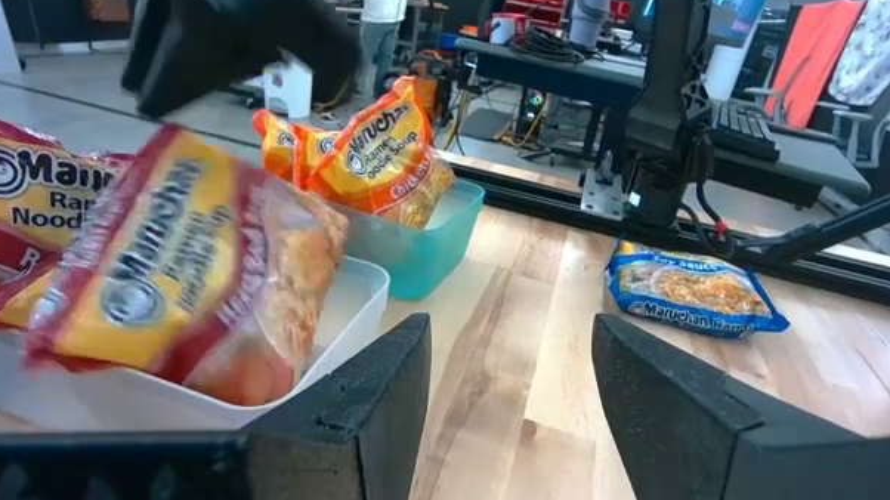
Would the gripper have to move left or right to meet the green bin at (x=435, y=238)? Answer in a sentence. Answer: To grasp the green bin at (x=435, y=238), the jaws have to slide left.
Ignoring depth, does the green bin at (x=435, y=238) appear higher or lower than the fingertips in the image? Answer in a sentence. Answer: The green bin at (x=435, y=238) is higher in the image.
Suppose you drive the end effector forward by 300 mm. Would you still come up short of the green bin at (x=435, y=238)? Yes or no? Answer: No
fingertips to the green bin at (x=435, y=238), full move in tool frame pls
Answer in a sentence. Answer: Move the gripper 37 mm left, 58 mm down and 240 mm forward.
